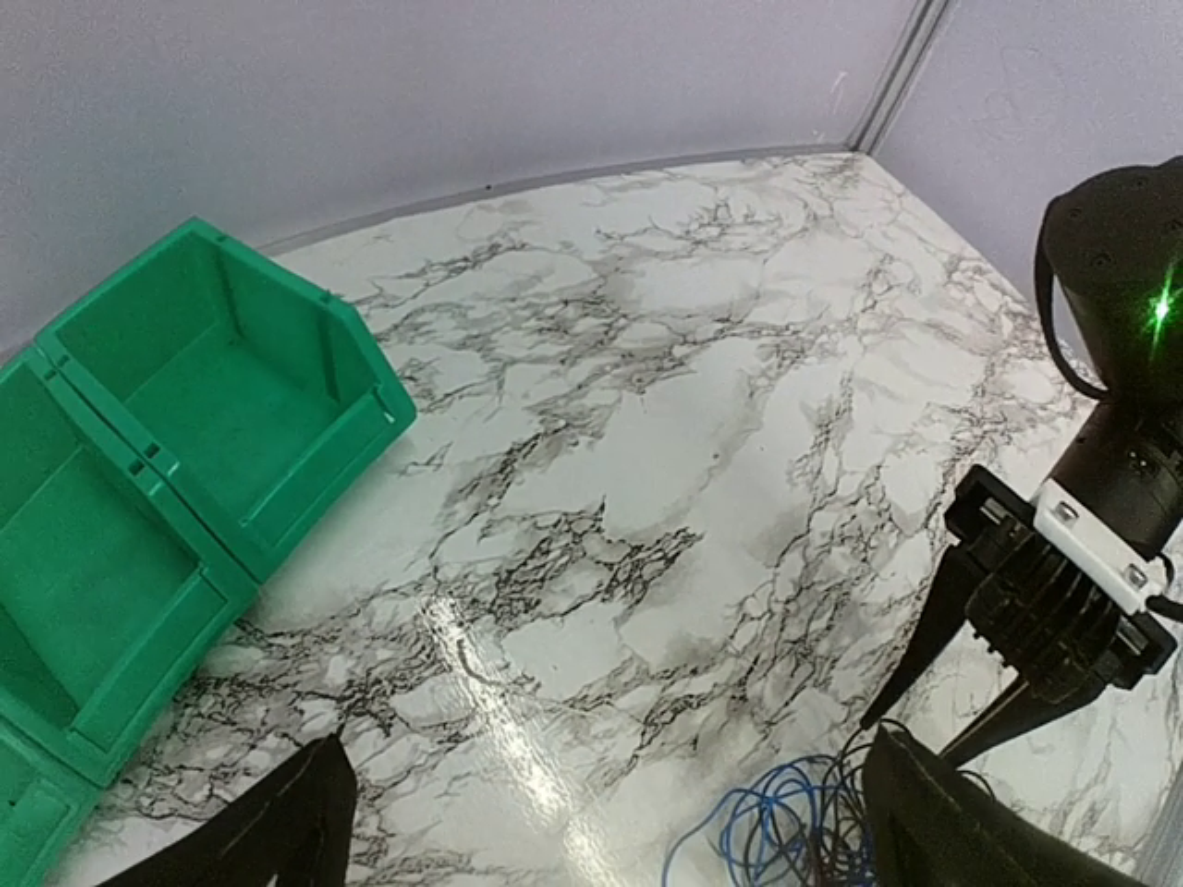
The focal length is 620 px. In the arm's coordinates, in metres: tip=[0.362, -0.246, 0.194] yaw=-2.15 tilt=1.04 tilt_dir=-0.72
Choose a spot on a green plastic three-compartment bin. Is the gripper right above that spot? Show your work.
Green plastic three-compartment bin: pixel (191, 416)
Spot straight below the gripper: (518, 809)
Offset right in the picture ≈ -0.206 m
Offset up in the picture ≈ 0.187 m
Picture right, in the arm's axes = (cos(yaw), sin(yaw)) = (cos(-2.15), sin(-2.15)) = (-0.547, -0.837)
Picture up, in the arm's axes = (-sin(yaw), cos(yaw)) = (0.837, -0.547)
Move = offset right × picture right + offset up × picture up = -0.206 × (-0.547, -0.837) + 0.187 × (0.837, -0.547) = (0.269, 0.070) m
Goal = tip + move = (0.362, -0.246) + (0.269, 0.070) = (0.631, -0.176) m
Length of the move = √(0.269² + 0.070²) = 0.278 m
Lined up (within 0.02 m)? 0.278 ≥ 0.02, so no
